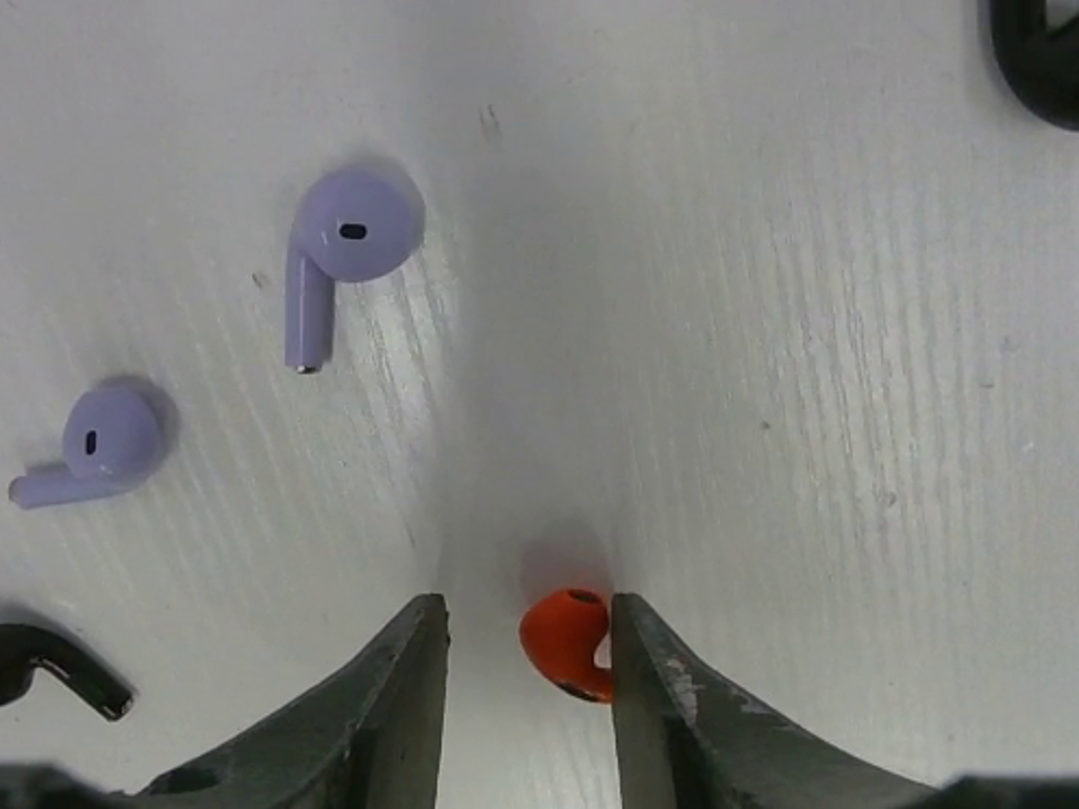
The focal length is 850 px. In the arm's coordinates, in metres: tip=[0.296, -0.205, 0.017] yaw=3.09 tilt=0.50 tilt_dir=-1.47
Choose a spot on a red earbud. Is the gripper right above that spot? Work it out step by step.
Red earbud: at (564, 625)
Spot straight below the gripper: (524, 609)
Gap right in the picture ≈ 0.007 m
Gap up in the picture ≈ -0.002 m
Picture right, in the arm's axes = (cos(yaw), sin(yaw)) = (cos(3.09), sin(3.09)) = (-0.999, 0.052)
Picture up, in the arm's axes = (-sin(yaw), cos(yaw)) = (-0.052, -0.999)
Move = gap right × picture right + gap up × picture up = 0.007 × (-0.999, 0.052) + (-0.002) × (-0.052, -0.999) = (-0.007, 0.002) m
New position = tip + move = (0.296, -0.205) + (-0.007, 0.002) = (0.289, -0.203) m
Length of the move = √((-0.007)² + 0.002²) = 0.007 m
Lined up (within 0.02 m)? 0.007 < 0.02, so yes
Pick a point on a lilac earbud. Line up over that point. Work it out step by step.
Lilac earbud: at (357, 227)
Spot straight below the gripper: (524, 609)
Gap right in the picture ≈ -0.021 m
Gap up in the picture ≈ 0.065 m
Picture right, in the arm's axes = (cos(yaw), sin(yaw)) = (cos(3.09), sin(3.09)) = (-0.999, 0.052)
Picture up, in the arm's axes = (-sin(yaw), cos(yaw)) = (-0.052, -0.999)
Move = gap right × picture right + gap up × picture up = -0.021 × (-0.999, 0.052) + 0.065 × (-0.052, -0.999) = (0.018, -0.066) m
New position = tip + move = (0.296, -0.205) + (0.018, -0.066) = (0.314, -0.271) m
Length of the move = √(0.018² + (-0.066)²) = 0.068 m
Lined up already (within 0.02 m)? 0.068 ≥ 0.02, so no
